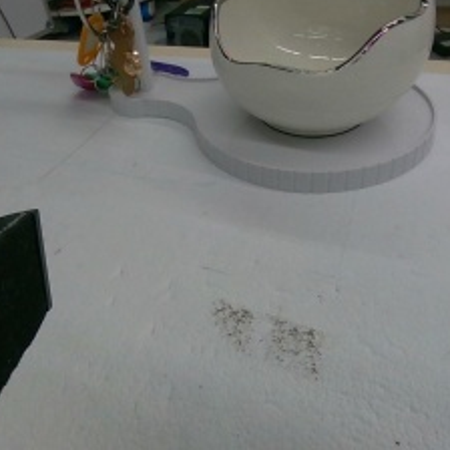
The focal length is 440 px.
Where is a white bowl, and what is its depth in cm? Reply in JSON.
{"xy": [324, 31], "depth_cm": 31.2}
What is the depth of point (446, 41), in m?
1.941
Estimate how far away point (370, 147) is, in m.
0.270
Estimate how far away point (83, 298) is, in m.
0.216
